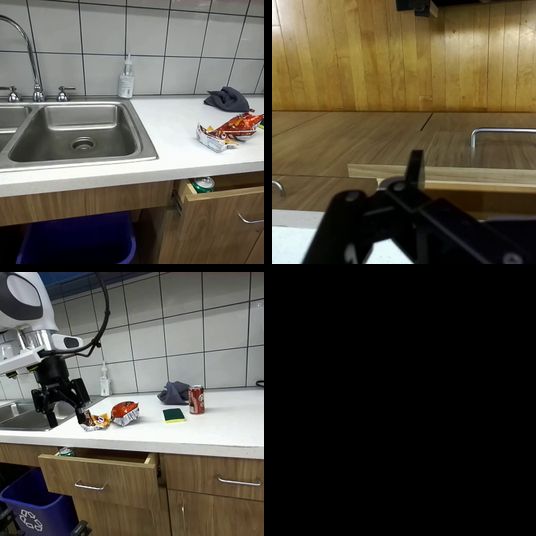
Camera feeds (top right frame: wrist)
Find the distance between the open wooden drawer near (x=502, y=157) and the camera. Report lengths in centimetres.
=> 38.2
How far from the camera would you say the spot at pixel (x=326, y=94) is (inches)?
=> 49.2
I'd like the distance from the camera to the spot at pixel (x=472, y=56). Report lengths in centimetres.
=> 103.5
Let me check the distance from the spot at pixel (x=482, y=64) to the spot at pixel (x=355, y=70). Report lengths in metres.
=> 0.533
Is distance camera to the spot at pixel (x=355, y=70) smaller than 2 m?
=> Yes.
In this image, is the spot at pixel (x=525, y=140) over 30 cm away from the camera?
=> Yes.
